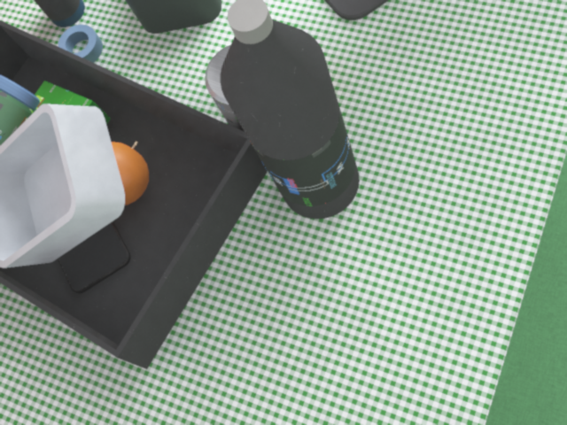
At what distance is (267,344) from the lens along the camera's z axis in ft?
2.461

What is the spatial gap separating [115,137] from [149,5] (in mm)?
163

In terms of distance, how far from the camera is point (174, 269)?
2.380ft

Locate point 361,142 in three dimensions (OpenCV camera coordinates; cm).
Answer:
(8.6, -7.7, 80.8)

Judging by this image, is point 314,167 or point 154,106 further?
point 154,106

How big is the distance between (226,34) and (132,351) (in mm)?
408

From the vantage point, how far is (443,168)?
2.547 ft

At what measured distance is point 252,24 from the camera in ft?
1.683

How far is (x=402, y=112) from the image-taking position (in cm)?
81.0

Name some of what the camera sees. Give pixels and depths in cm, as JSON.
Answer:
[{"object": "bottle", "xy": [289, 111], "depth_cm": 57.0}]

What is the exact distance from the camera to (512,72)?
799 mm

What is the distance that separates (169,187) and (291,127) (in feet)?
0.937

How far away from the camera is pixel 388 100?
819 mm

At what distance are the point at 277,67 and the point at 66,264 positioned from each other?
1.318ft

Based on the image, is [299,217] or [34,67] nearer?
[299,217]

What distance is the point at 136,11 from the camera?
34.64 inches

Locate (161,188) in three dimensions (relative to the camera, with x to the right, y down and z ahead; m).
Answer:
(-0.140, -0.028, 0.838)

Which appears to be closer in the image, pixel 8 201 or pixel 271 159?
pixel 271 159
